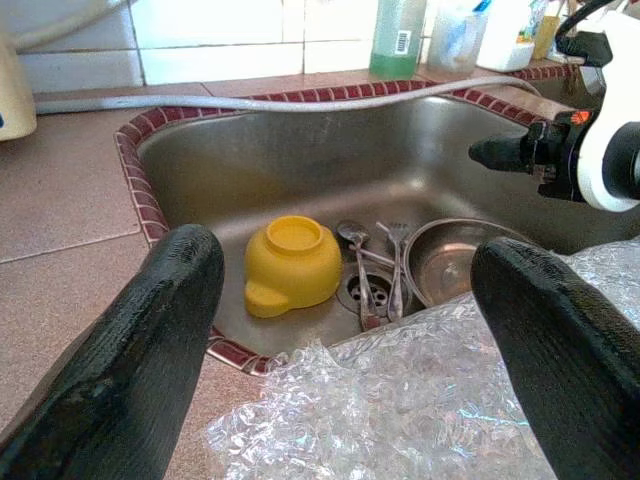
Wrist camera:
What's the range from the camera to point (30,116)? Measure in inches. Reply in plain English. The estimated depth of point (30,116) from the camera is 10.8 in.
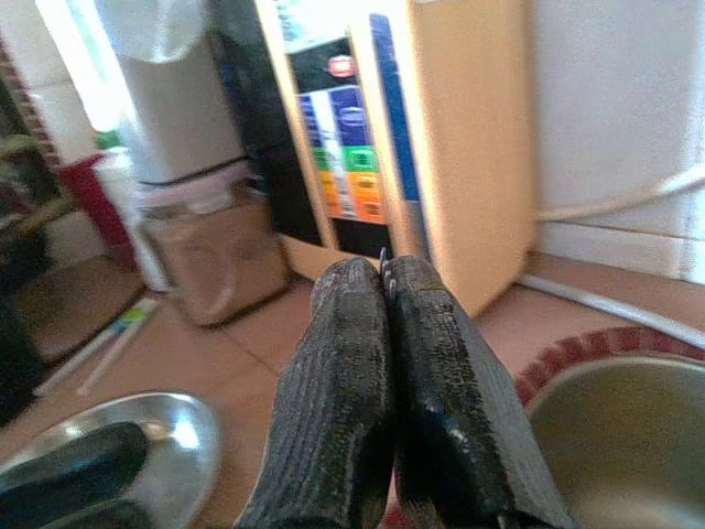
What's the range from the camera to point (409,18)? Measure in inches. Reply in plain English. The estimated depth of point (409,18) from the camera is 9.6 in.
